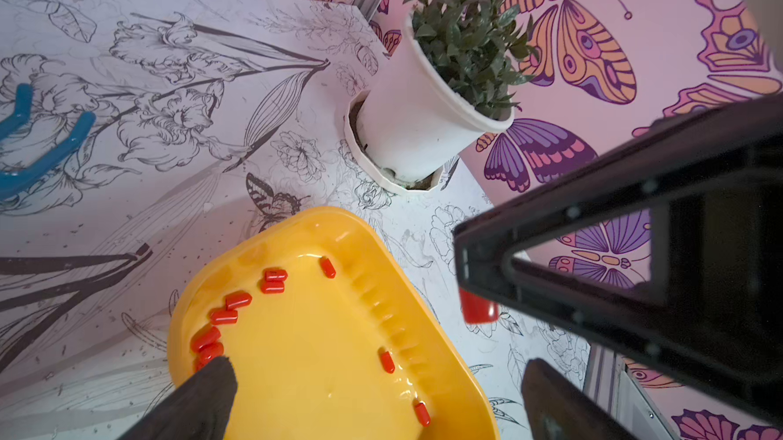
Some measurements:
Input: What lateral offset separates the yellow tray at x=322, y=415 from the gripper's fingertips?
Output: Left by 46 mm.
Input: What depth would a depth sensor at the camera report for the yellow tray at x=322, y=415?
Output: 236 mm.
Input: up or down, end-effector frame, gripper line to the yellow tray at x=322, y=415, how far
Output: Down by 157 mm.
